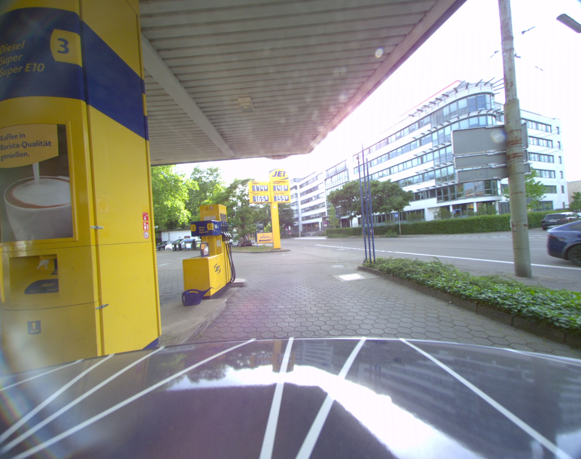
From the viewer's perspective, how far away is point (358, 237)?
35.2m

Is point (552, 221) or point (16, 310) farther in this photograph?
point (552, 221)

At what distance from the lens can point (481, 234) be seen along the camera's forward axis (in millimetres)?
23112

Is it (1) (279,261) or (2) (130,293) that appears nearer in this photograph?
(2) (130,293)

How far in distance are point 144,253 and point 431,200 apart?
1673 inches

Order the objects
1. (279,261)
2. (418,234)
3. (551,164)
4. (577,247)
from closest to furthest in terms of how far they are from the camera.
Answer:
1. (577,247)
2. (279,261)
3. (418,234)
4. (551,164)

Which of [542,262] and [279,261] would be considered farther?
[279,261]

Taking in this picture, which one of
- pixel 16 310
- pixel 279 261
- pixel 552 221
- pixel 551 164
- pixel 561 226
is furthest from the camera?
pixel 551 164

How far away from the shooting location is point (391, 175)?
142 feet

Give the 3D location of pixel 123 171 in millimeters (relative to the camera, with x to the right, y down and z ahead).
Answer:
(-1872, -654, 2437)

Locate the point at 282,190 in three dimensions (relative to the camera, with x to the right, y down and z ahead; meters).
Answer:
(-0.71, -3.79, 21.15)

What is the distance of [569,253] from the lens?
23.2ft

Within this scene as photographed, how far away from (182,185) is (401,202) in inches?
1336

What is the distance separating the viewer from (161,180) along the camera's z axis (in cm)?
3608

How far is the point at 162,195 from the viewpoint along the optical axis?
35224 millimetres

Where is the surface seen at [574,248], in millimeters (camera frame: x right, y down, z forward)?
(9314, 628, 6973)

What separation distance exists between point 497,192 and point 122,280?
42.8 meters

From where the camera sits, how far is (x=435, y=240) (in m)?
21.1

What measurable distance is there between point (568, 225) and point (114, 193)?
40.9 feet

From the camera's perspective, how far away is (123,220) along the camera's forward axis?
2374 millimetres

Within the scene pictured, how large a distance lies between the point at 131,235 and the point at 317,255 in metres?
14.2

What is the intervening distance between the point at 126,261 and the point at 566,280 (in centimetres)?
1056

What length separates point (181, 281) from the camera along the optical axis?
458 centimetres
